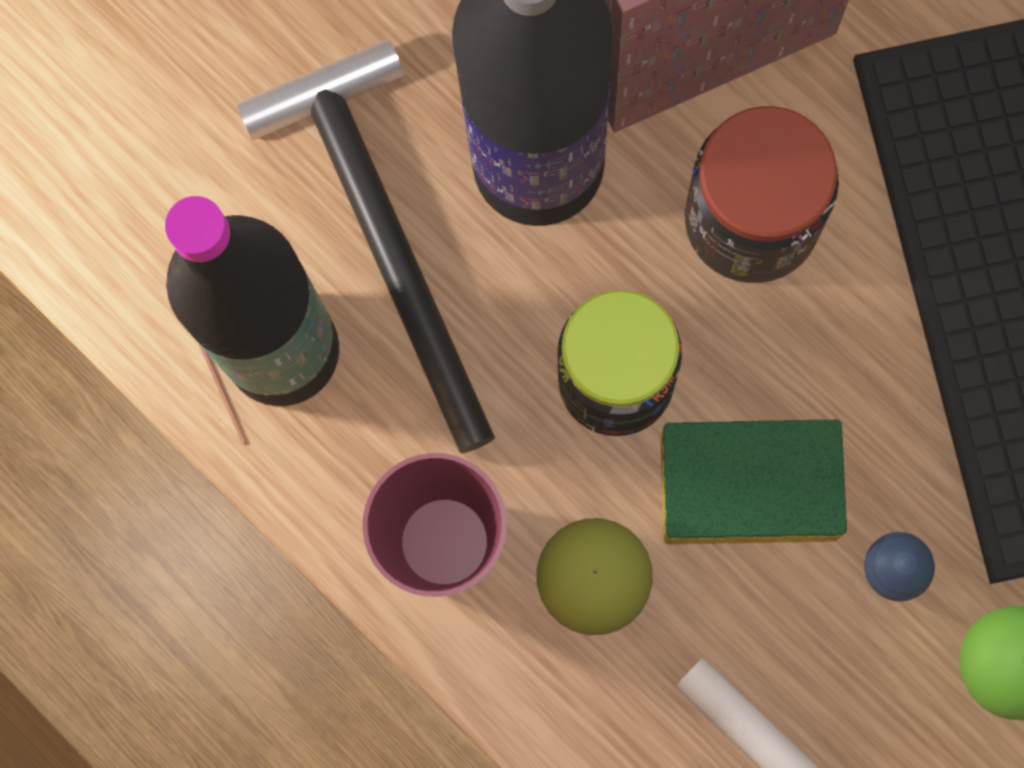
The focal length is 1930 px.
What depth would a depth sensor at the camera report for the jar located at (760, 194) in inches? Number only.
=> 45.6
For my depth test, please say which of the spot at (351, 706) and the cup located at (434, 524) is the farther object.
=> spot at (351, 706)
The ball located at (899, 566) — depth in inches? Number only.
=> 46.5
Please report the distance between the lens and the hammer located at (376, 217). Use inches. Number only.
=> 49.2
